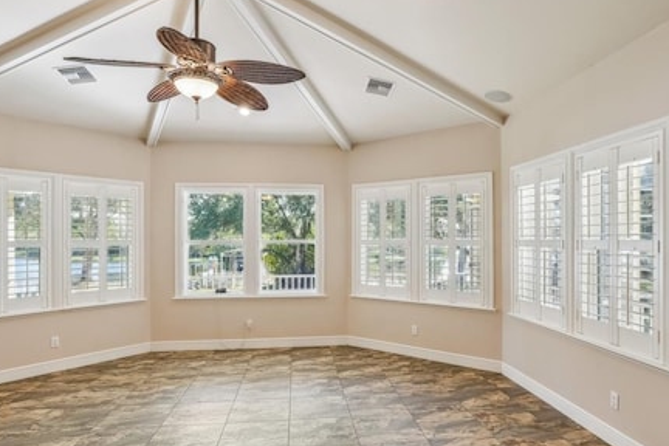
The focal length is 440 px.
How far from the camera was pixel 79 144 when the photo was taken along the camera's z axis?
18.4 feet

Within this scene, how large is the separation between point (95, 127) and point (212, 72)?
3550mm

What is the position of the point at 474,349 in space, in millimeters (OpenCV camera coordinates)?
(1677, 1503, 5106)

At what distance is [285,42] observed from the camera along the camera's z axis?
4167mm

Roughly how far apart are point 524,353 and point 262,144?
4.30 m

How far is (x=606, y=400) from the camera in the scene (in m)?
3.22

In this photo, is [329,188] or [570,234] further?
[329,188]

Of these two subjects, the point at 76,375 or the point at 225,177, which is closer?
the point at 76,375

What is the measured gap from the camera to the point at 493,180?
5.02 meters

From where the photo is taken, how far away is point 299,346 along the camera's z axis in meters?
6.23

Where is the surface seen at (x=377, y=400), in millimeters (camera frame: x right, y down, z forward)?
(418, 1703, 4161)

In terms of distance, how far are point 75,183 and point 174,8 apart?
290cm

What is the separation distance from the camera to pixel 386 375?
16.1 ft

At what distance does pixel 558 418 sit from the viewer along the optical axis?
11.9 feet

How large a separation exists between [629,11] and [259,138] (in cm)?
450

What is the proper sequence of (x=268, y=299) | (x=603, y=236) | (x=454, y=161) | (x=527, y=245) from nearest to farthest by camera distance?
(x=603, y=236) < (x=527, y=245) < (x=454, y=161) < (x=268, y=299)

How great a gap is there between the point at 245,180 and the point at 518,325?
401 centimetres

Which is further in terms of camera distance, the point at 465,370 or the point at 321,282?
the point at 321,282

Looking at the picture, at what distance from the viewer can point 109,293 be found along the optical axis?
19.1 feet

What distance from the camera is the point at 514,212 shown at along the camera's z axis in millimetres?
4631

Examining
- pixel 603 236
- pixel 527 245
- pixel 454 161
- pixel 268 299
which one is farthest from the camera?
pixel 268 299

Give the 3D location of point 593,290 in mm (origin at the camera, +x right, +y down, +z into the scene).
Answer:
(2082, 540, 3390)

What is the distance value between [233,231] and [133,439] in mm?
3258
